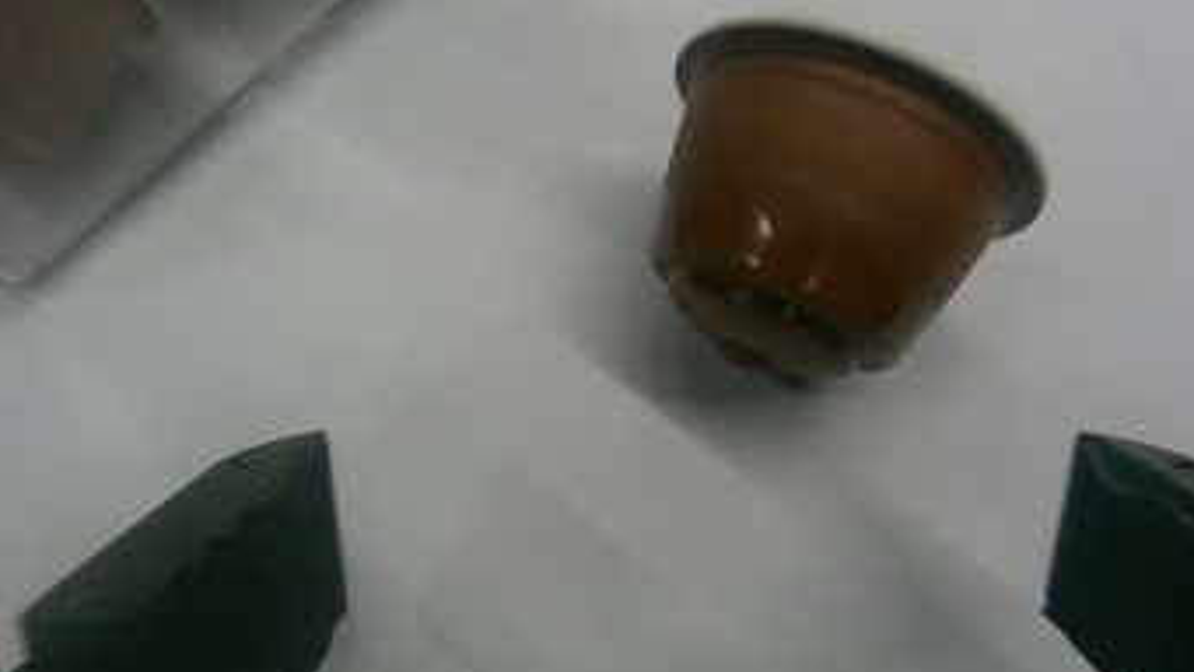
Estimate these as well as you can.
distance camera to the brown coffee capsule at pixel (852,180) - 8.9 centimeters
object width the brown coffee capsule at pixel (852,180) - 4.9 centimeters
